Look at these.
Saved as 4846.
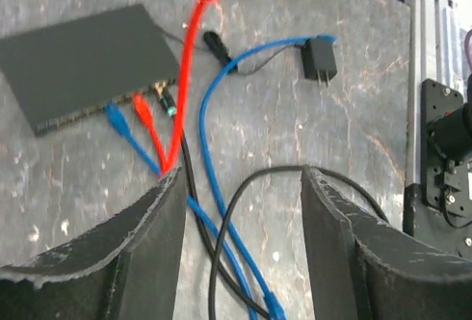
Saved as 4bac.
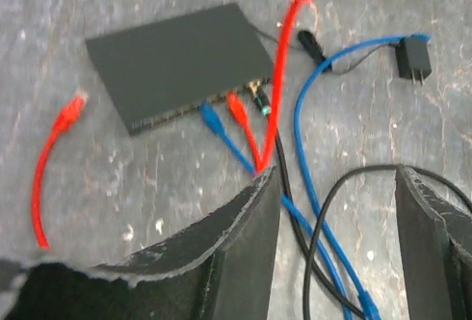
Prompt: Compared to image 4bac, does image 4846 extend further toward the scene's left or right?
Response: right

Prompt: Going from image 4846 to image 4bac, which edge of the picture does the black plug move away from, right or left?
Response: left

